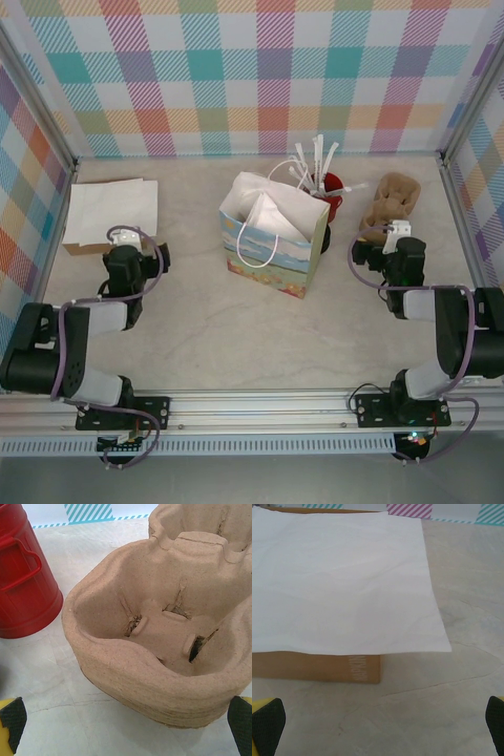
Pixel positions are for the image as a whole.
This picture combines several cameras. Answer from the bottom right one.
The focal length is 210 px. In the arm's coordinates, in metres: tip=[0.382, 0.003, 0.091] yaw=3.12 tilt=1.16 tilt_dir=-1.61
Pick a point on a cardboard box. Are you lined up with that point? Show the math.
Cardboard box: at (297, 667)
Going straight down, the gripper lands at: (380, 745)
Offset right in the picture ≈ -0.065 m
Offset up in the picture ≈ 0.049 m
Picture right, in the arm's axes = (cos(yaw), sin(yaw)) = (cos(3.12), sin(3.12)) = (-1.000, 0.022)
Picture up, in the arm's axes = (-sin(yaw), cos(yaw)) = (-0.022, -1.000)
Move = offset right * picture right + offset up * picture up = -0.065 * (-1.000, 0.022) + 0.049 * (-0.022, -1.000) = (0.064, -0.050) m
Target = tip + move = (0.382, 0.003) + (0.064, -0.050) = (0.446, -0.047) m
Length of the move = sqrt(0.064^2 + (-0.050)^2) = 0.081 m
Lined up (within 0.02 m)? 0.081 >= 0.02, so no
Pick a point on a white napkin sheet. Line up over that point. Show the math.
White napkin sheet: at (323, 577)
Going straight down, the gripper lands at: (380, 745)
Offset right in the picture ≈ -0.049 m
Offset up in the picture ≈ 0.108 m
Picture right, in the arm's axes = (cos(yaw), sin(yaw)) = (cos(3.12), sin(3.12)) = (-1.000, 0.022)
Picture up, in the arm's axes = (-sin(yaw), cos(yaw)) = (-0.022, -1.000)
Move = offset right * picture right + offset up * picture up = -0.049 * (-1.000, 0.022) + 0.108 * (-0.022, -1.000) = (0.047, -0.109) m
Target = tip + move = (0.382, 0.003) + (0.047, -0.109) = (0.429, -0.106) m
Length of the move = sqrt(0.047^2 + (-0.109)^2) = 0.119 m
Lined up before moving (within 0.02 m)? 0.119 >= 0.02, so no
